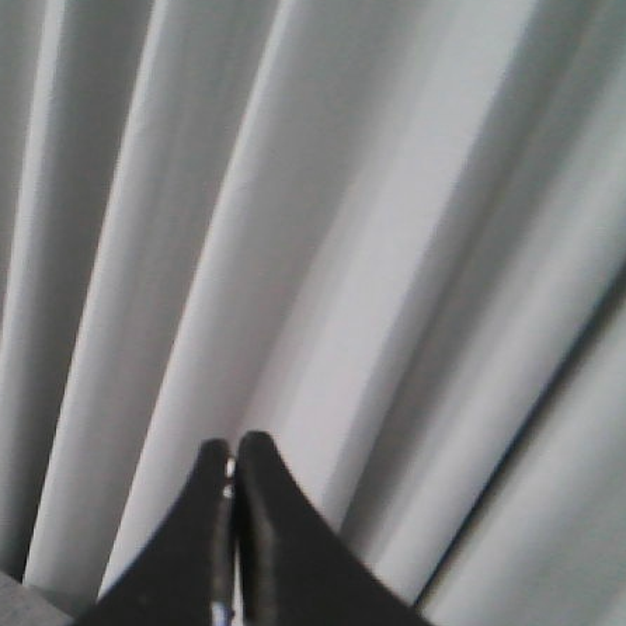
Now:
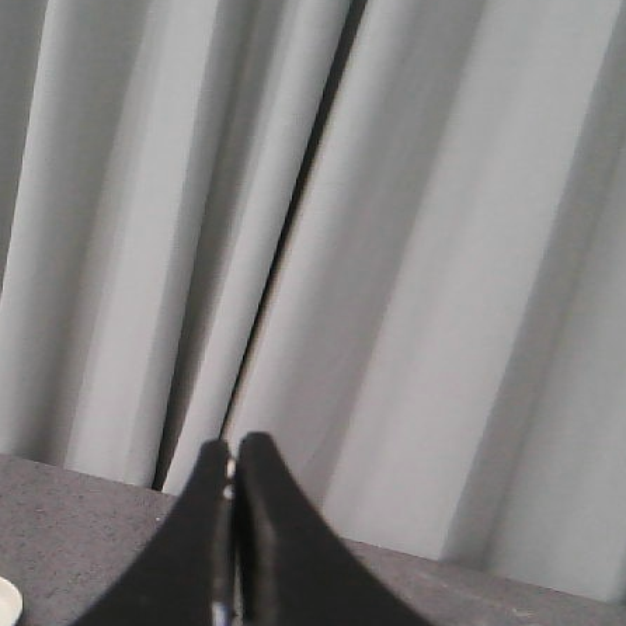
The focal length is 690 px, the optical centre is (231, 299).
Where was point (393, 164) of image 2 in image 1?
out of view
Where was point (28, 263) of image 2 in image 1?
[162, 475]
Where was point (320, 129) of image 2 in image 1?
[550, 407]
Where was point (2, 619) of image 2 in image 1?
out of view
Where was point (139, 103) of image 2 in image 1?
[312, 326]
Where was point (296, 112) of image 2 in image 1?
[516, 397]
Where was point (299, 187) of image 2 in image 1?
[505, 471]
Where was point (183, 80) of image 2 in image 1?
[366, 329]
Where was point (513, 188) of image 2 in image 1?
out of view
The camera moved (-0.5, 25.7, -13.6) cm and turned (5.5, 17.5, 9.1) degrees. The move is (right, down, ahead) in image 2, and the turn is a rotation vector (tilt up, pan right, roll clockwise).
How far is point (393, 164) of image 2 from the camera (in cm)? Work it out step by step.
Same point in image 1: out of view, so can't triangulate
Depth by eye ≈ 65.2 cm
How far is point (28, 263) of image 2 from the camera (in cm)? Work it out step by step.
Same point in image 1: (162, 475)
Lens distortion: small
Without the rotation = (162, 475) rotated by (-5.5, -17.5, -9.1) degrees = (-31, 592)
Disparity in y = 592 − 263 = 329 px
Pixels from centre = 592 − 299 = 293 px
Depth = (focal length × move down − pixels from centre × move ahead) / disparity = (690 × 25.7 − 293 × (-13.6)) / 329 = (17733 − (-3984.8)) / 329 = 21717.8 / 329 = 66.0 cm
